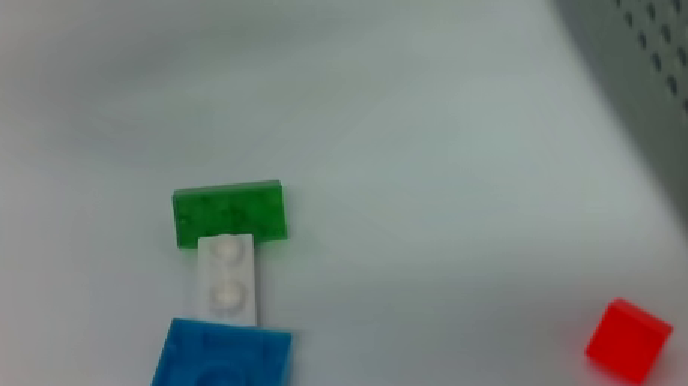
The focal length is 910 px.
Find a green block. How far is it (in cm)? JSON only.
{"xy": [238, 209], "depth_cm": 26.1}
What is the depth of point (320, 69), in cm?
32.0
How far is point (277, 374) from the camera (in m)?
0.22
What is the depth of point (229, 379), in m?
0.22
